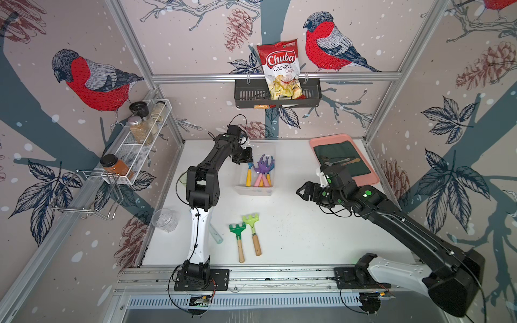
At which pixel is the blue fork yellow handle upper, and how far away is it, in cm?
(269, 169), 105.2 cm
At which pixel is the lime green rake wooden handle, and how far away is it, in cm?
(251, 220), 90.3 cm
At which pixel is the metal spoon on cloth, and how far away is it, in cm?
(327, 163), 108.9 cm
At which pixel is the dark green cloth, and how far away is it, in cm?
(343, 153), 115.1 cm
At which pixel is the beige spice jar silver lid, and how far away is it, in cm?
(142, 129), 73.0 cm
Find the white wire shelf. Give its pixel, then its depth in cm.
(143, 131), 73.5 cm
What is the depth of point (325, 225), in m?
0.887
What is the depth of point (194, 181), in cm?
61.3
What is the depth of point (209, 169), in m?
0.618
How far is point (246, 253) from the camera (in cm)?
81.1
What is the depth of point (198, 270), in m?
0.645
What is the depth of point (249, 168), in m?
1.000
